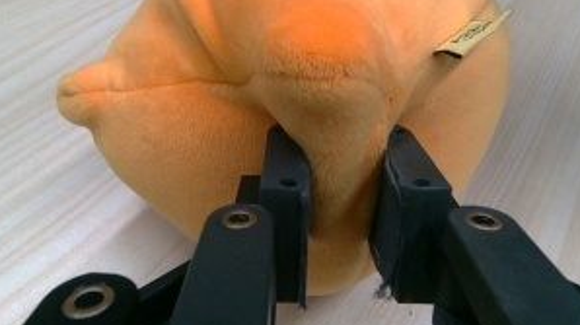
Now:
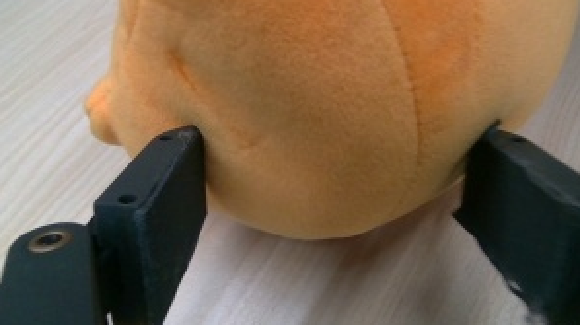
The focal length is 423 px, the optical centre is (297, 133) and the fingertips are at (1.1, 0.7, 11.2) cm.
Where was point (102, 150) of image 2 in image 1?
[30, 119]
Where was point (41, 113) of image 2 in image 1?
out of view
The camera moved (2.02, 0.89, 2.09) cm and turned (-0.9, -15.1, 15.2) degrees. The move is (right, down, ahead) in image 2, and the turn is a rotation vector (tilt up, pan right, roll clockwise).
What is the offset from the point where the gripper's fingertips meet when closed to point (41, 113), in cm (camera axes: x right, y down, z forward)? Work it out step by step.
Match in image 1: out of view, so can't triangulate
Estimated depth ≈ 22.5 cm
Right of the camera ≈ -13.8 cm
Down from the camera ≈ -1.0 cm
From the fingertips = (right, down, depth) - fingertips = (-13.8, -1.0, 22.5) - (1.1, 0.7, 11.2) = (-14.9, -1.7, 11.3) cm
If I closed now, would that point be between the fingertips? no
